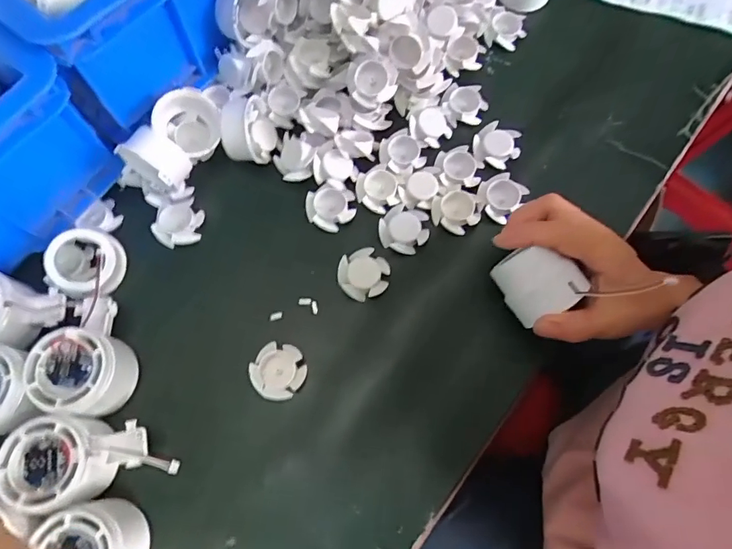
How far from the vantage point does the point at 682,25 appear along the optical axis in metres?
0.486

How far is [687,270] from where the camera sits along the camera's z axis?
0.388m

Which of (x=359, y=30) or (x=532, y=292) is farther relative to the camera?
(x=359, y=30)

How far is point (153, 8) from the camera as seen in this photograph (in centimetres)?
35.2

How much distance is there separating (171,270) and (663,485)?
35.7 cm

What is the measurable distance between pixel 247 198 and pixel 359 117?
12.0cm

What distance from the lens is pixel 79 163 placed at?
390 mm

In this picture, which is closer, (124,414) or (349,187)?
(124,414)

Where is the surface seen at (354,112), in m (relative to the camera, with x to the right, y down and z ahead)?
(-0.010, -0.141, 0.418)

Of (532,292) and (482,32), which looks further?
(482,32)

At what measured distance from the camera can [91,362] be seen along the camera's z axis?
328 mm

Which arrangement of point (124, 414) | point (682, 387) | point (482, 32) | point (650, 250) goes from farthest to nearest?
point (482, 32) → point (650, 250) → point (124, 414) → point (682, 387)

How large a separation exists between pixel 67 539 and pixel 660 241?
479 millimetres

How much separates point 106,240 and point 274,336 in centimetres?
15.3

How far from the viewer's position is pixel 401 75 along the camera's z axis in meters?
0.416

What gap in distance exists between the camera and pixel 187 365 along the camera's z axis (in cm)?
37.7

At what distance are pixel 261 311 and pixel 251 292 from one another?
0.018 metres

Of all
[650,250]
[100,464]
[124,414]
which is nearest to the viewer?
[100,464]

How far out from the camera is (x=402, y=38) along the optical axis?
389 mm

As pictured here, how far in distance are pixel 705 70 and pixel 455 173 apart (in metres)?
0.278

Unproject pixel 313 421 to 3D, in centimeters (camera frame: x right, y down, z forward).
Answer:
(-4.2, 11.6, 38.1)

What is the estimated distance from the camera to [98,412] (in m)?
0.354

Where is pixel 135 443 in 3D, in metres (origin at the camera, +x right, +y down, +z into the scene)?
(-0.159, 0.117, 0.333)
